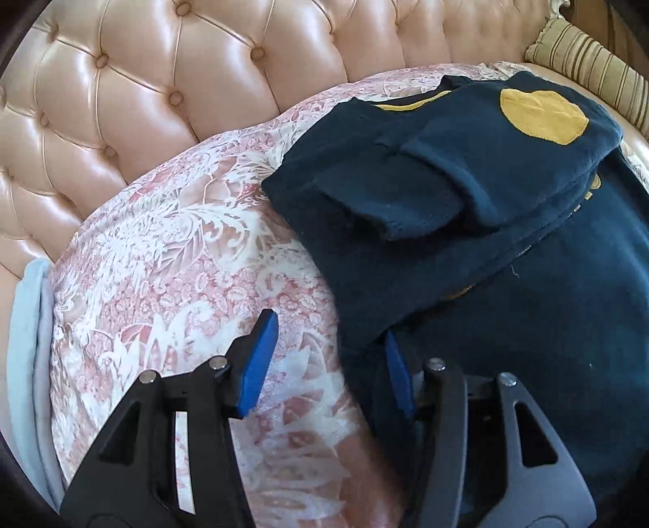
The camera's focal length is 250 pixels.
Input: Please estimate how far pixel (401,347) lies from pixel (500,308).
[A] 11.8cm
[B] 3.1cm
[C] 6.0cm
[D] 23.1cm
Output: C
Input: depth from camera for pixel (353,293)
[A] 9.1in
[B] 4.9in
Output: B
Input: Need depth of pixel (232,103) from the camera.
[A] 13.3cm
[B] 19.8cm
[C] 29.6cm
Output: C
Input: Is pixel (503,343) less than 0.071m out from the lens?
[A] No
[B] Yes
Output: A
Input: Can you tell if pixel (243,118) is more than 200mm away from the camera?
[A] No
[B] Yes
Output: B
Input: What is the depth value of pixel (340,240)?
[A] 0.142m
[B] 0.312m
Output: A
